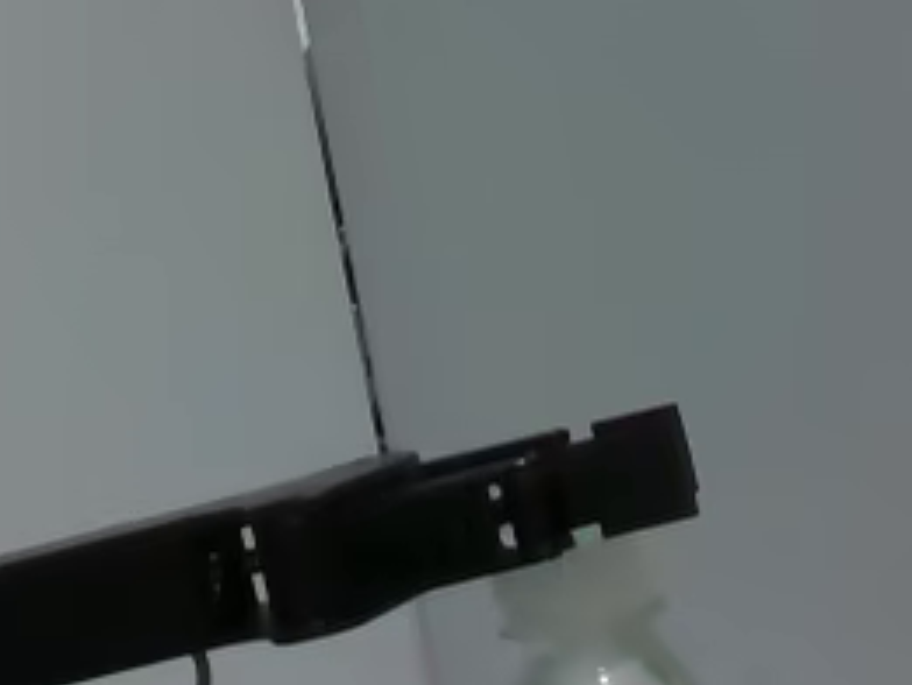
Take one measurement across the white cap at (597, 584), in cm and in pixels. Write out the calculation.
True span ≈ 3.0 cm
Endpoints: (506, 615), (651, 567)
Span in pixels = √((651 − 506)² + (615 − 567)²) = 153 px
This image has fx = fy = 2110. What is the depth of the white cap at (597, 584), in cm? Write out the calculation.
Depth = focal length × true span ÷ span in pixels = 2110 × 3.0 ÷ 153 = 41.4 cm
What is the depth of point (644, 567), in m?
0.418
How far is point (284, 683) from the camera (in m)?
0.915
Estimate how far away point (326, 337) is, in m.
0.954
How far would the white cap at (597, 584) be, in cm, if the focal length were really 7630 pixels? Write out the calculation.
Depth = focal length × true span ÷ span in pixels = 7630 × 3.0 ÷ 153 = 149.6 cm
